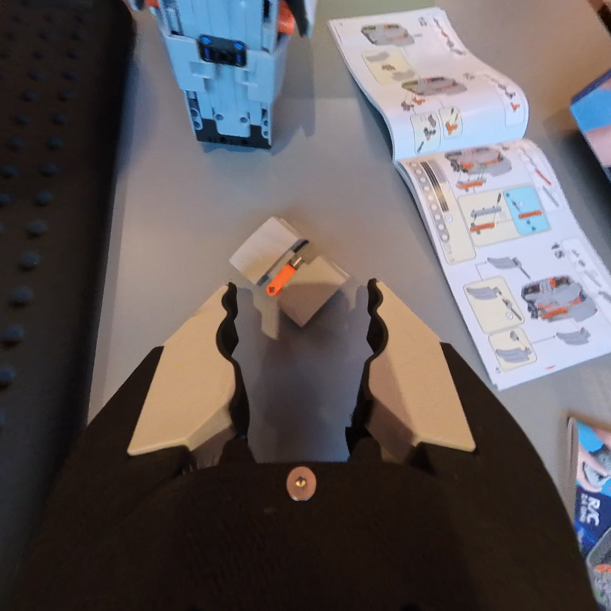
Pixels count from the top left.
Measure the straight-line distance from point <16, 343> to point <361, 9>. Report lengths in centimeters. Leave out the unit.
41.1

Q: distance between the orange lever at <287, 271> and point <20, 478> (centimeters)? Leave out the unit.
16.5

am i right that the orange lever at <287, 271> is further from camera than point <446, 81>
No.

